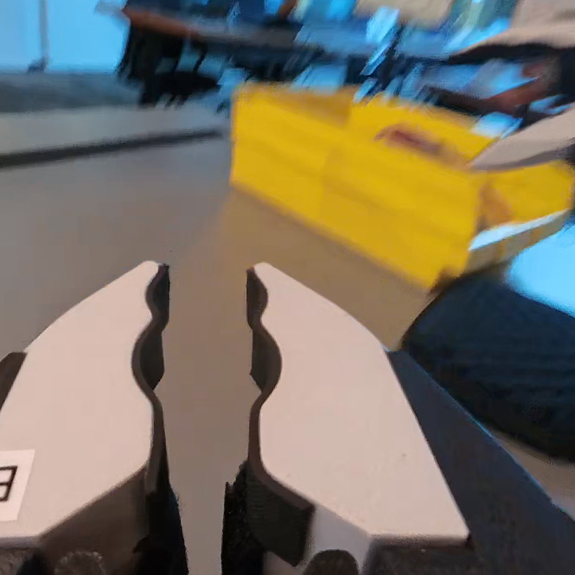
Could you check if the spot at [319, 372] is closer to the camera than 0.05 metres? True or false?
false

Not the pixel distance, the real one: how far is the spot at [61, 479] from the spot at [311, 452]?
0.037 metres

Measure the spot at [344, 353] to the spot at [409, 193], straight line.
0.337 metres

